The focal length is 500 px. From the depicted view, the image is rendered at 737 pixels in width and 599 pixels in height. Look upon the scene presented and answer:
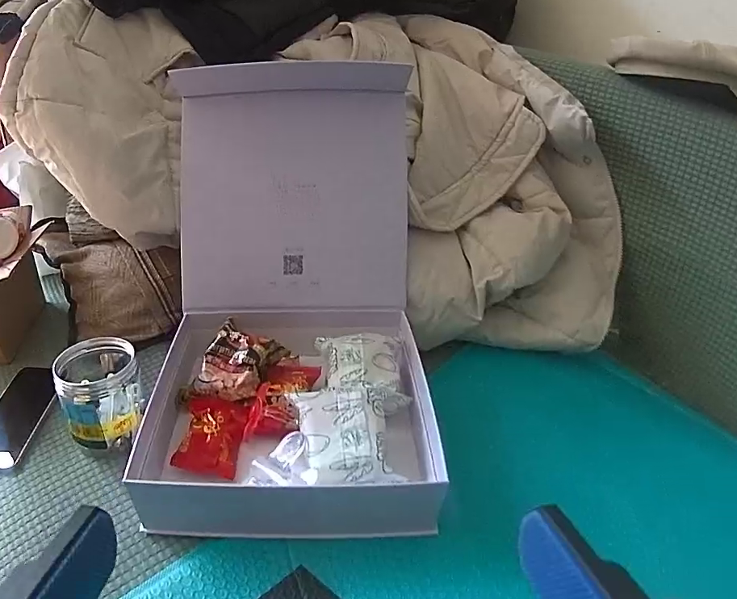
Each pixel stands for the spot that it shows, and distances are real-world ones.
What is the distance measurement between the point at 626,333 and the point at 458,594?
40.0cm

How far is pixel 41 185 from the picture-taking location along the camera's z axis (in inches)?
22.06

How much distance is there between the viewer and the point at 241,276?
47.6 cm

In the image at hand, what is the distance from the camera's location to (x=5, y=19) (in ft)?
1.481

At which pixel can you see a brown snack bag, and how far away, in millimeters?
(237, 356), 429 millimeters

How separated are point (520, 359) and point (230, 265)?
324mm

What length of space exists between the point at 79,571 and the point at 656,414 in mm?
546

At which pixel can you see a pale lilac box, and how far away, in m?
(282, 521), 0.315 m

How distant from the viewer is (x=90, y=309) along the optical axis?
1.661 ft

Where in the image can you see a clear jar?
[96,392]

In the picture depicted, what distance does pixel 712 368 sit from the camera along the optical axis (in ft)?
1.543

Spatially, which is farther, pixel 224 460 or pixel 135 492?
pixel 224 460

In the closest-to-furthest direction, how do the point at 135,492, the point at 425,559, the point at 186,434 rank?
1. the point at 135,492
2. the point at 425,559
3. the point at 186,434

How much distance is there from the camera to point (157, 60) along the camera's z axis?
485 mm

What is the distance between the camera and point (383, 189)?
481 millimetres

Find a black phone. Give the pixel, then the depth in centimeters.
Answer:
[15,416], 38.9 centimeters

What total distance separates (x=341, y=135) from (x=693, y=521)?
494 millimetres

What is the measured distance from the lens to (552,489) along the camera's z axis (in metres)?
0.380

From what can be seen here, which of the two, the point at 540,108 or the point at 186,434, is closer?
the point at 186,434

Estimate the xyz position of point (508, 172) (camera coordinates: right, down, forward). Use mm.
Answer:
(158, -144, 530)

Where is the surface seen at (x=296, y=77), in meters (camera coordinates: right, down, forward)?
(-0.063, -0.214, 0.437)
